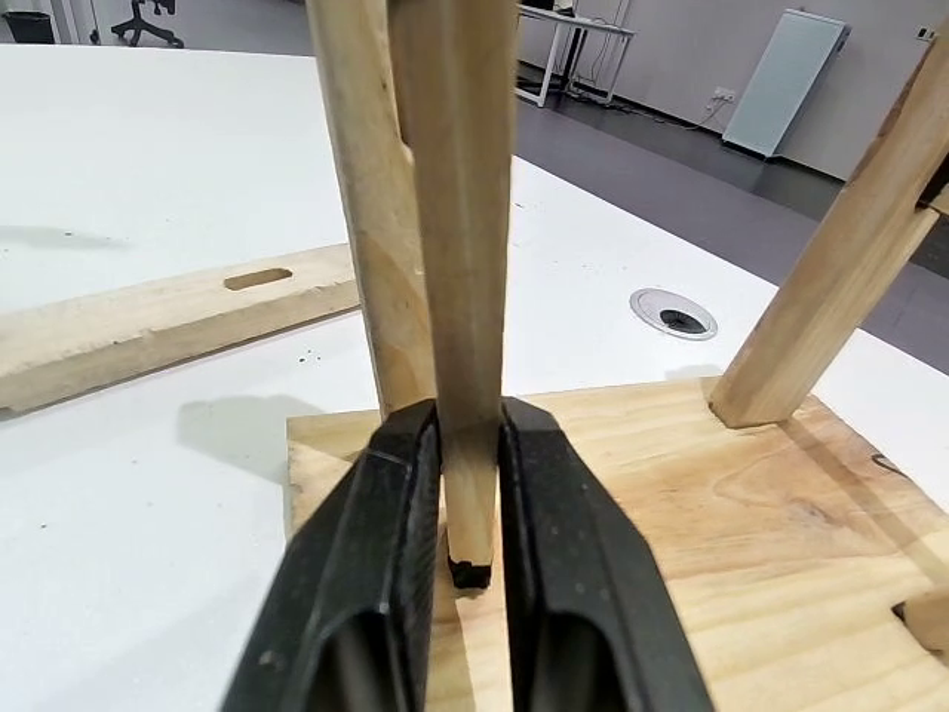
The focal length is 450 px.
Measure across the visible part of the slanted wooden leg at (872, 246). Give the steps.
True size ≈ 3.6 cm
Edges: (826, 216), (902, 265)
Size in the image = √((902 - 826)² + (265 - 216)²) = 90 px
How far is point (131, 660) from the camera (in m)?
0.110
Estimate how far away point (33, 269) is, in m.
0.210
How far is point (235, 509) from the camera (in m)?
0.145
